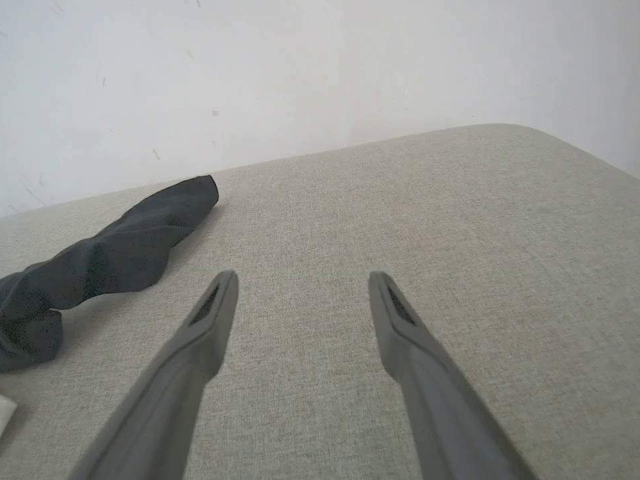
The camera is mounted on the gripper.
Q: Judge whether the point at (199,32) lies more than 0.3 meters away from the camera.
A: yes
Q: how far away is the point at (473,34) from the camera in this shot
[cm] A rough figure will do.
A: roughly 49 centimeters
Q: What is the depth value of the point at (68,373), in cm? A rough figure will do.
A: roughly 19 centimeters
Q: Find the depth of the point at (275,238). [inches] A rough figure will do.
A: roughly 10 inches
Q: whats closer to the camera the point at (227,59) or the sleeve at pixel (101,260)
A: the sleeve at pixel (101,260)
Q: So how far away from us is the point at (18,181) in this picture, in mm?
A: roughly 557 millimeters
